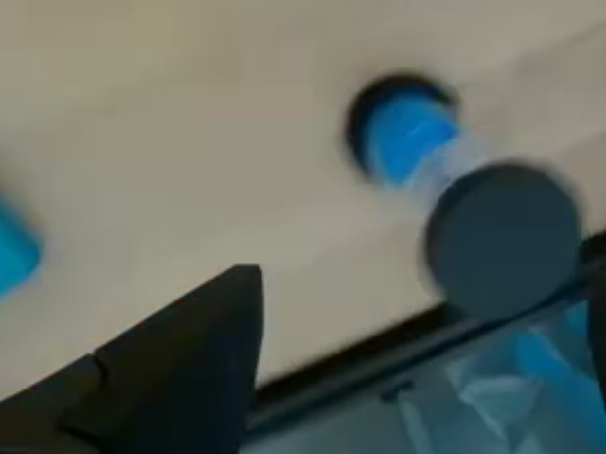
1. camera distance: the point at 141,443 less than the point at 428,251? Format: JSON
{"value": true}
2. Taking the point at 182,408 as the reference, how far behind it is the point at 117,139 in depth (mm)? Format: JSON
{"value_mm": 185}
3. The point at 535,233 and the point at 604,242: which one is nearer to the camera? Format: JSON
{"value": "point at 535,233"}
